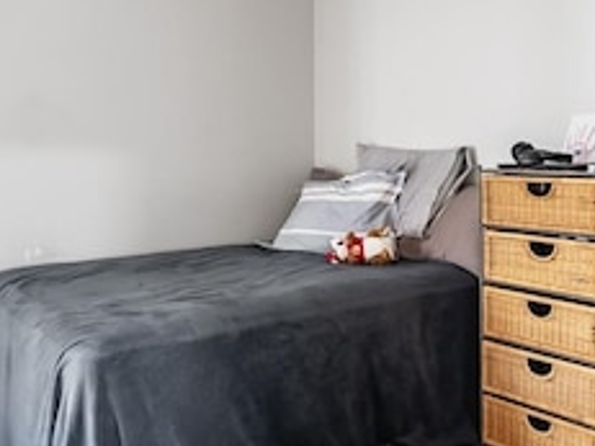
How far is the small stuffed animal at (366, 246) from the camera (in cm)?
307.4
